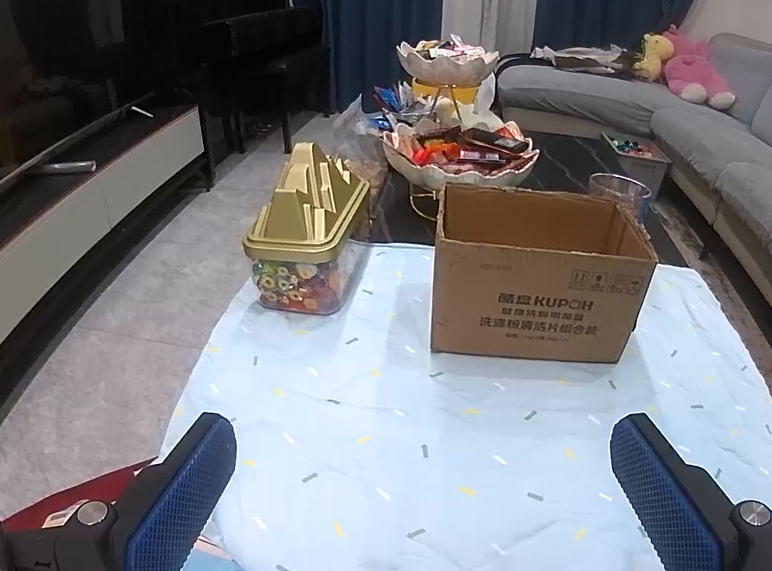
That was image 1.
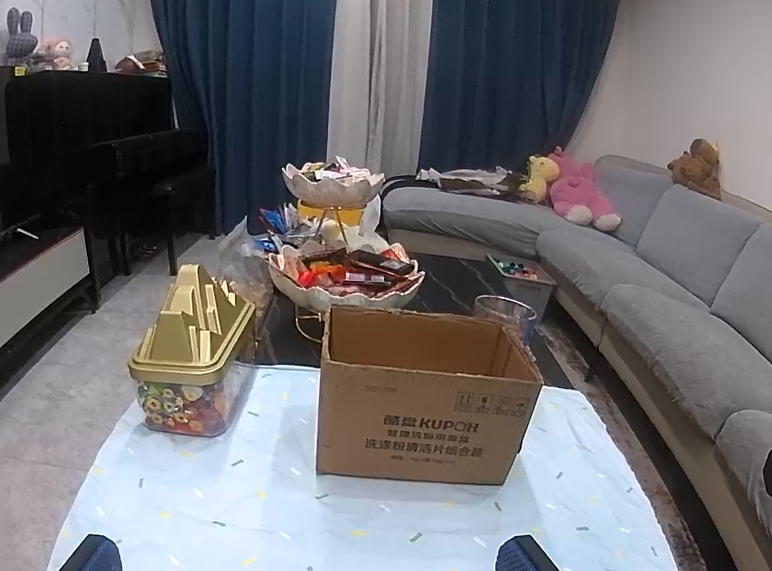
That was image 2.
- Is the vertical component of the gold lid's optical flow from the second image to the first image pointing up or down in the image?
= up
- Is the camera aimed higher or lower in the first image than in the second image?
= lower
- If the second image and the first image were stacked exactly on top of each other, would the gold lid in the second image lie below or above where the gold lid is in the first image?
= below
